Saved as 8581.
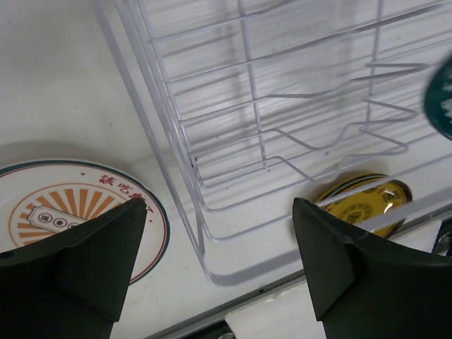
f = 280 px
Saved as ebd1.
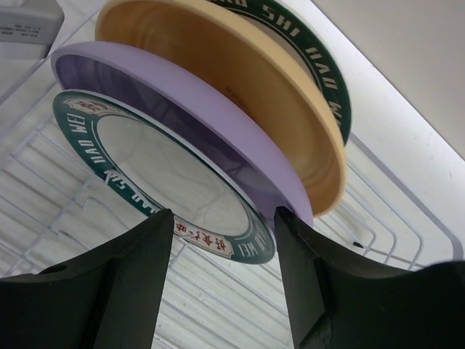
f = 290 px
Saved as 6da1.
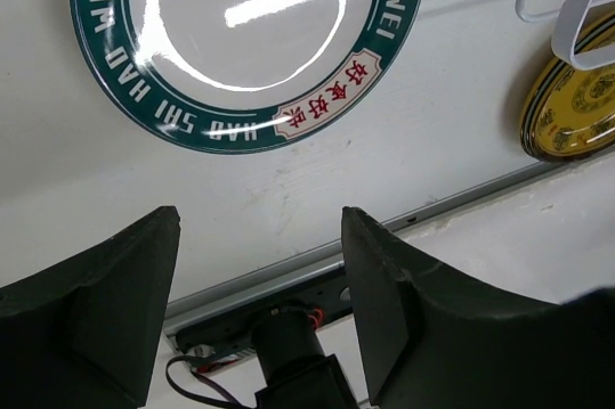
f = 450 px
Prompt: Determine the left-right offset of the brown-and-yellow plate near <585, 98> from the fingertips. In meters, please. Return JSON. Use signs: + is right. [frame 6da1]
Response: {"right_m": 0.27}

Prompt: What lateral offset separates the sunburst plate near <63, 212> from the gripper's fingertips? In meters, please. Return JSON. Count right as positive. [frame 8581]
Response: {"right_m": -0.14}

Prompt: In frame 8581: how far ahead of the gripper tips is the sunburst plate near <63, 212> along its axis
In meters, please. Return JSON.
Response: {"value_m": 0.05}

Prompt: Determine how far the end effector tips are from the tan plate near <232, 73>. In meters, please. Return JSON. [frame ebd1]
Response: {"value_m": 0.09}

